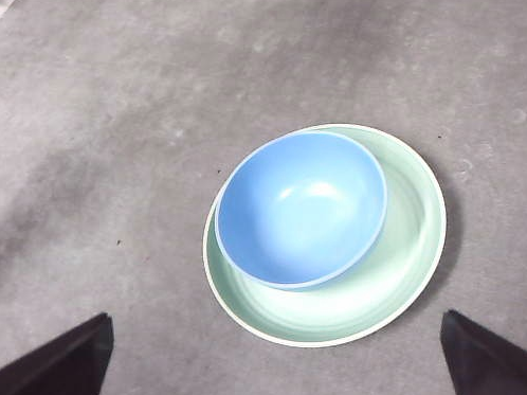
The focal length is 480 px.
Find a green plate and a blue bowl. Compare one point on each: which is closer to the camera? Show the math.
Green plate: at (355, 304), depth ≈ 36.8 cm
Blue bowl: at (301, 213), depth ≈ 42.3 cm
Comparison: 36.8 < 42.3
Closer to the camera: green plate
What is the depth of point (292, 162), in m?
0.418
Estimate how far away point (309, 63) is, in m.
0.510
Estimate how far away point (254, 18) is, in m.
0.574
